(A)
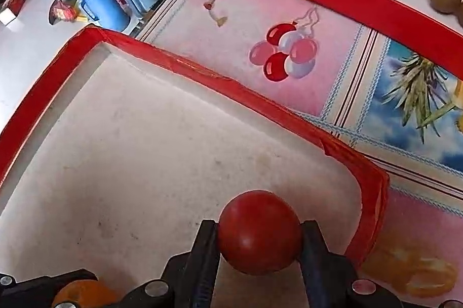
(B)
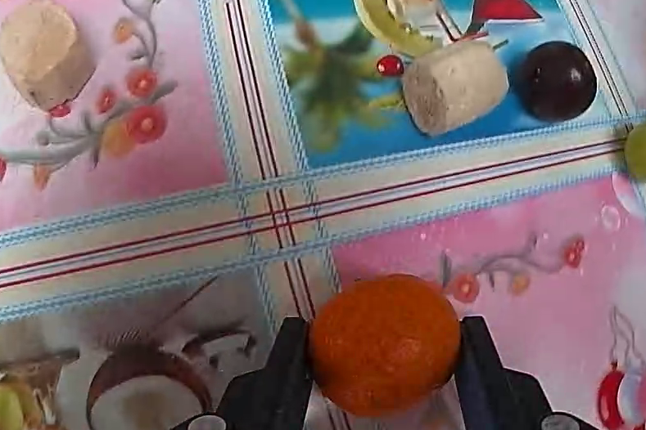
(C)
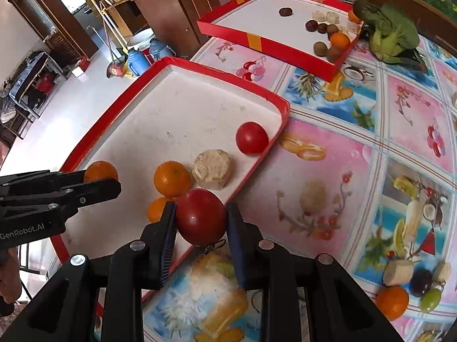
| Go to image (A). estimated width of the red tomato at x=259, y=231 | 0.030 metres. |
